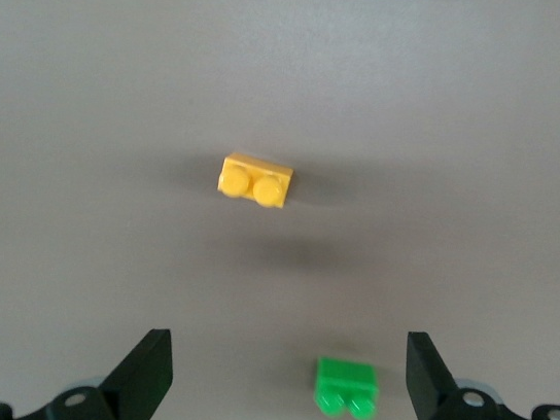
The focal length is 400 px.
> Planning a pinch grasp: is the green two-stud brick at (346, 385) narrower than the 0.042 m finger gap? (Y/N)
N
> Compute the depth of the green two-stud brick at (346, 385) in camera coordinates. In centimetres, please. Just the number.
41.5
